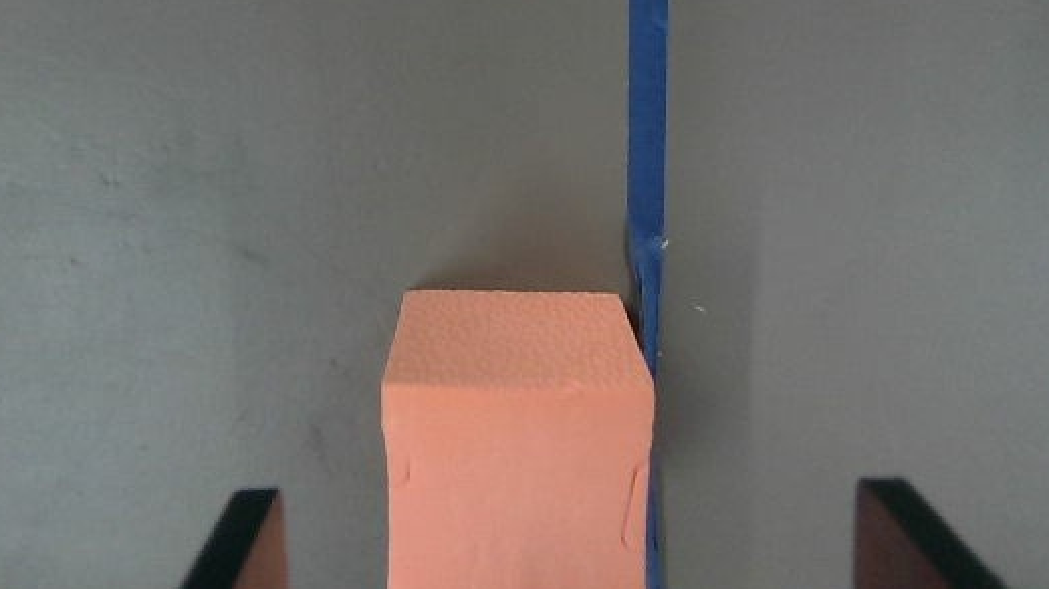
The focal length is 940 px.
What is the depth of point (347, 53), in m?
0.242
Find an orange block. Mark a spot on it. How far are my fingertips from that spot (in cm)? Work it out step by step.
Where the fingertips would meet: pixel (564, 505), depth ≈ 16.0 cm
Orange block: pixel (515, 392), depth ≈ 20.0 cm
Ahead = object depth − fingertip depth = 20.0 − 16.0 = 4.0 cm
Right of the fingertips ≈ -0.7 cm
Down from the fingertips ≈ -1.0 cm
Total distance = √(ahead² + right² + down²) = √(4.0² + (-0.7)² + (-1.0)²) = 4.2 cm
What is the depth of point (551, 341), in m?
0.224
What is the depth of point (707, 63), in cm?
24.2
